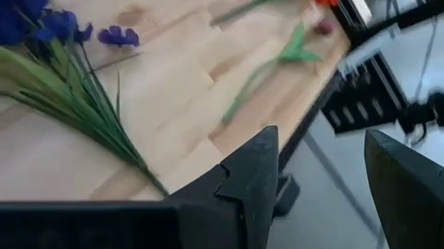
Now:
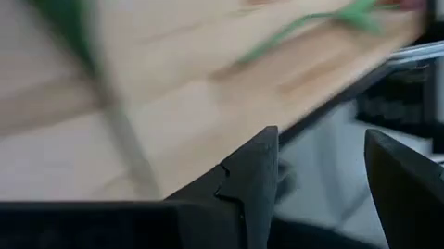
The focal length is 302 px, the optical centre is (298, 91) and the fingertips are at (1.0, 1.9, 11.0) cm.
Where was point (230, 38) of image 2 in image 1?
[211, 105]
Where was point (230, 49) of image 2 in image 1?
[215, 113]
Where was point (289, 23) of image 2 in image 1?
[248, 78]
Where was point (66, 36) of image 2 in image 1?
[109, 148]
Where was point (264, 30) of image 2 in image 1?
[233, 90]
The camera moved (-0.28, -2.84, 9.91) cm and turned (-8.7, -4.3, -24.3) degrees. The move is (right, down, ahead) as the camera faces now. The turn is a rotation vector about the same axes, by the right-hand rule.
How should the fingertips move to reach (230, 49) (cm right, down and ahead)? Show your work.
Match in image 1: (215, 113)
Lens distortion: small
Without the rotation = (215, 113) rotated by (8.7, 4.3, 24.3) degrees = (246, 37)
Parallax in x = 246 − 230 = 16 px
Pixels from centre = 246 − 298 = -52 px
Depth = (focal length × move right − pixels from centre × move ahead) ÷ parallax = (302 × (-0.28) − (-52) × 9.91) ÷ 16 = (-84.56 − (-515.32)) ÷ 16 = 430.76 ÷ 16 = 26.9 cm
Right of the camera = (x − centre x) × depth ÷ focal length = (230 − 298) × 26.9 ÷ 302 = -6.1 cm
Down from the camera = (y − centre y) × depth ÷ focal length = (49 − 91) × 26.9 ÷ 302 = -3.7 cm
From the fingertips = (right, down, depth) − fingertips = (-6.1, -3.7, 26.9) − (1.0, 1.9, 11.0) = (-7.1, -5.6, 15.9) cm
Is that point where the fingertips would close? no
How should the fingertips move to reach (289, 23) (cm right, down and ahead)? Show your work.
Match in image 1: (248, 78)
Lens distortion: small
Without the rotation = (248, 78) rotated by (8.7, 4.3, 24.3) degrees = (289, 18)
Parallax in y = 18 − 23 = -5 px, too small to triangulate
Depth by eye ≈ 32.2 cm
Right of the camera = (x − centre x) × depth ÷ focal length = (289 − 298) × 32.2 ÷ 302 = -1.0 cm
Down from the camera = (y − centre y) × depth ÷ focal length = (23 − 91) × 32.2 ÷ 302 = -7.3 cm
From the fingertips = (right, down, depth) − fingertips = (-1.0, -7.3, 32.2) − (1.0, 1.9, 11.0) = (-2.0, -9.2, 21.2) cm
Is that point where the fingertips would close? no
